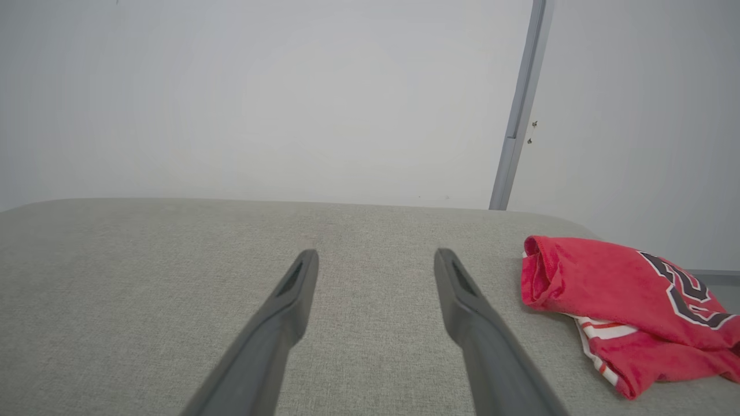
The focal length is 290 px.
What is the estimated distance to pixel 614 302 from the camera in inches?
9.83

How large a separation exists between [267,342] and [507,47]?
0.665m

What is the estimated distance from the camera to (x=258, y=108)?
0.616 metres

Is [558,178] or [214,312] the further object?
[558,178]

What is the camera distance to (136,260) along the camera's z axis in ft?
1.073

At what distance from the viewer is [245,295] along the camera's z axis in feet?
0.921

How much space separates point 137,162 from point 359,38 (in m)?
0.589

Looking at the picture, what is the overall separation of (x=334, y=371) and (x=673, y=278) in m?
0.350

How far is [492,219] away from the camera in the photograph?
46.0 centimetres

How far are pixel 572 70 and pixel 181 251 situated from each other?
814mm

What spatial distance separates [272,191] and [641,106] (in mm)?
902

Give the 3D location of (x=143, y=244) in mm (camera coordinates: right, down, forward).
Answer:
(-285, 46, 357)

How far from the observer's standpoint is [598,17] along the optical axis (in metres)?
0.577

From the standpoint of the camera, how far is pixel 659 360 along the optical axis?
211 millimetres

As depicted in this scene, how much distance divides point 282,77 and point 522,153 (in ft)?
1.914

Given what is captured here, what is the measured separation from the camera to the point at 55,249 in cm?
35.1

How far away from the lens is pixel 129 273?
0.307 meters

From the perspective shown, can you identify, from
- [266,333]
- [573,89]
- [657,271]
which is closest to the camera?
[266,333]

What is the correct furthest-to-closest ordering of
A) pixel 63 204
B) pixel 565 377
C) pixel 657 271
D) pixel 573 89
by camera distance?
pixel 573 89, pixel 63 204, pixel 657 271, pixel 565 377

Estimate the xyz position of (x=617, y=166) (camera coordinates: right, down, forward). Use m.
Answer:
(0.632, -0.107, 0.714)

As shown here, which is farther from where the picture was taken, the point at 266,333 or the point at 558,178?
the point at 558,178

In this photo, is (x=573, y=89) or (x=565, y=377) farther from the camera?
(x=573, y=89)

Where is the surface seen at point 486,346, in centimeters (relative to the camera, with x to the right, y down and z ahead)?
(2.8, 3.3, 6.9)
